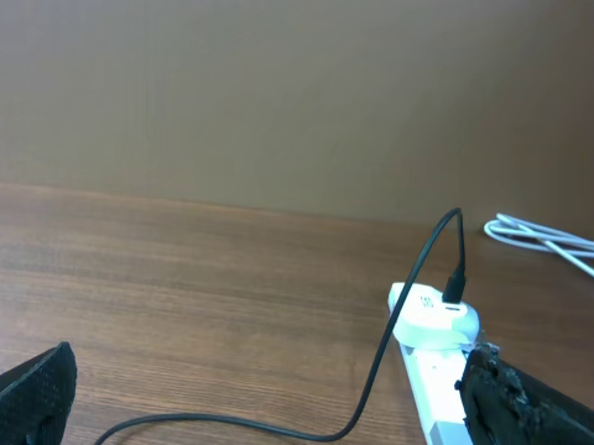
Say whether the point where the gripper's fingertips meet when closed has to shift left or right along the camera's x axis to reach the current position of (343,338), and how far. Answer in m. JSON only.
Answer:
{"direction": "right", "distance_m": 0.051}

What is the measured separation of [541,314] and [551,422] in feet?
1.551

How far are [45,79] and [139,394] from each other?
49.1 cm

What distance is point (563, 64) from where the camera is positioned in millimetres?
556

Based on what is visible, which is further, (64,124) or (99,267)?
(64,124)

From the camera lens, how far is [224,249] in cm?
51.3

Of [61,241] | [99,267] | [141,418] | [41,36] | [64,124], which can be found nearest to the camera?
[141,418]

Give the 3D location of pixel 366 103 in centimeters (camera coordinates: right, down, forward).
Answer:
(9.8, -16.9, 57.6)

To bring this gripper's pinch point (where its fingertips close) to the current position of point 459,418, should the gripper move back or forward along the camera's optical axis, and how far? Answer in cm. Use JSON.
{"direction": "forward", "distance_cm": 19.6}

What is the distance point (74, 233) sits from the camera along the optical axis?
501mm

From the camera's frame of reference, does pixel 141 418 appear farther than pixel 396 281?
No

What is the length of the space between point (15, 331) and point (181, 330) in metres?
0.145

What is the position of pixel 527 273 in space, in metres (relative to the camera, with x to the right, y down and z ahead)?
(0.309, 0.069, 0.557)

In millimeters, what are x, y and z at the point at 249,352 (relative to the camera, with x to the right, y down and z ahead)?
(-43, 116, 355)

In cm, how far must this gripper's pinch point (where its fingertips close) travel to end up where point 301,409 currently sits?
24.0

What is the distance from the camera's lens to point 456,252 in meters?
0.589

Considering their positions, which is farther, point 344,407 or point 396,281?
point 396,281

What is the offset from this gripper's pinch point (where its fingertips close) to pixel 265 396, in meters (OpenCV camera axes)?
(-0.018, 0.102, 0.219)

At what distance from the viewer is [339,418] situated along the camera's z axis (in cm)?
30.6

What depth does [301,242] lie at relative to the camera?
0.557 m

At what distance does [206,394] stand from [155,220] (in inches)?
12.50

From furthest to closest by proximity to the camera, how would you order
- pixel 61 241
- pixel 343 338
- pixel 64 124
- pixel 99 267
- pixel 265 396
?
pixel 64 124 → pixel 61 241 → pixel 99 267 → pixel 343 338 → pixel 265 396

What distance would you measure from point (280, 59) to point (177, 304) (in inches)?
13.96

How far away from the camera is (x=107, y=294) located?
0.399 metres

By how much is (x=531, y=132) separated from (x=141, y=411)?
1.996 ft

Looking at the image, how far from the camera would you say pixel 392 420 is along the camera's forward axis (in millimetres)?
311

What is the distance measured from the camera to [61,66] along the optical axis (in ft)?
1.792
